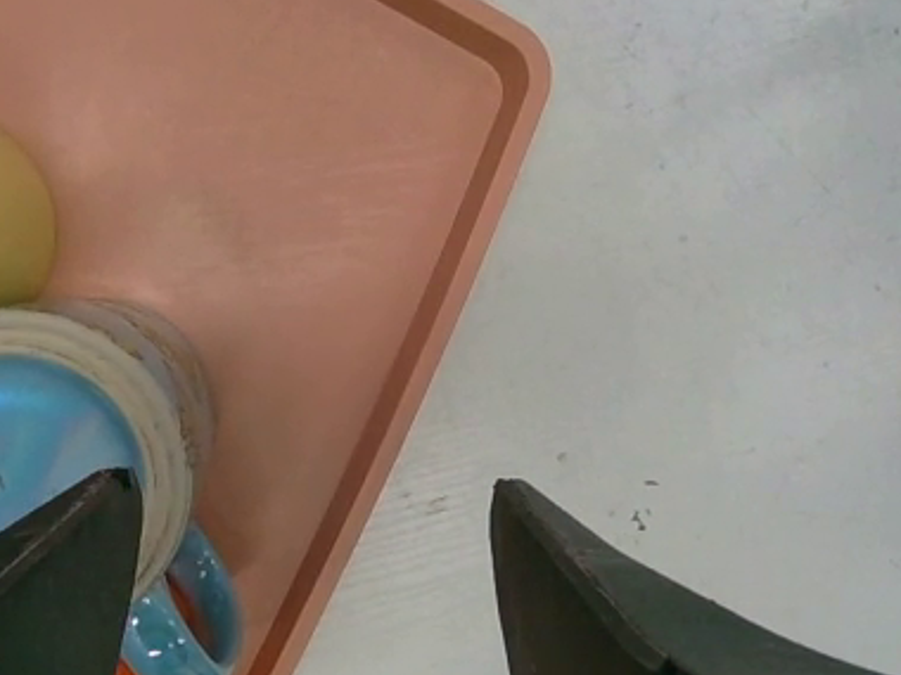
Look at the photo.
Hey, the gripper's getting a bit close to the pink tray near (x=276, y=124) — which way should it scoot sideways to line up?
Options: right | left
left
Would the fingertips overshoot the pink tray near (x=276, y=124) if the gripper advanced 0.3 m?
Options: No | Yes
Yes
